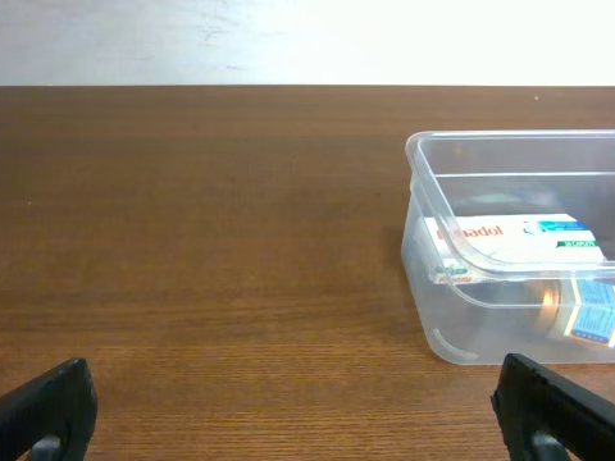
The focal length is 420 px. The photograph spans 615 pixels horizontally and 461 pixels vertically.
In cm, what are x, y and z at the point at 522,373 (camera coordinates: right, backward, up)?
(4.4, -8.6, -3.0)

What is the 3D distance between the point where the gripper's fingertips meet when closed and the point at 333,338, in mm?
186

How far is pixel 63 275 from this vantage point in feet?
1.008

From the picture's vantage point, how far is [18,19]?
0.529m

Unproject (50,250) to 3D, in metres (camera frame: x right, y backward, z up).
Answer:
(-0.206, -0.328, -0.016)

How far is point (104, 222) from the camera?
0.355 meters

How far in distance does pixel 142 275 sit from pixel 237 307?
0.080 metres

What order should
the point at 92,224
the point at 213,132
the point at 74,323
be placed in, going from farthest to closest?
1. the point at 213,132
2. the point at 92,224
3. the point at 74,323

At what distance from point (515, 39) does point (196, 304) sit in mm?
563

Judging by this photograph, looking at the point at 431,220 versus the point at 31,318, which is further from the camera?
the point at 31,318

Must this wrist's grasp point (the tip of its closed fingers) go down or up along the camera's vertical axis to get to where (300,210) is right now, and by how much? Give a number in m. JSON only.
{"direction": "up", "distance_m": 0.052}

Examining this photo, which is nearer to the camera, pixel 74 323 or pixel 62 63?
pixel 74 323

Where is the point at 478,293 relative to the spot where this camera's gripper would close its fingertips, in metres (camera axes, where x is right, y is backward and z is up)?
(0.092, -0.125, 0.000)

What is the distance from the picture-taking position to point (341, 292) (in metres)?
0.306

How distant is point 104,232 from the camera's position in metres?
0.346

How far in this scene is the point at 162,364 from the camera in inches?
10.11

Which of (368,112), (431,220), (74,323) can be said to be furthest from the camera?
(368,112)

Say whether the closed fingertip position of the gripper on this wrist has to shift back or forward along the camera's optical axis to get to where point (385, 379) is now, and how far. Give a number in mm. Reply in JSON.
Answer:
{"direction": "forward", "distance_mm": 160}

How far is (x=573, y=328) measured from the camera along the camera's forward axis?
0.240 m

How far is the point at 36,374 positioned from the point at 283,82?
479 mm

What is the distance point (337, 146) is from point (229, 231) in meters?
0.174

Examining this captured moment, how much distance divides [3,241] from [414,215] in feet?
1.071

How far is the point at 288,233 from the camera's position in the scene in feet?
1.157

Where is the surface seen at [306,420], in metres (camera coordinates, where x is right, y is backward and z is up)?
(-0.001, -0.234, -0.107)

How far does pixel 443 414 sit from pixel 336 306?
0.316ft

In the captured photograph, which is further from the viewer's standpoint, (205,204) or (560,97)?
(560,97)

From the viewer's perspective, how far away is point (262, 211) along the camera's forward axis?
37.2 centimetres
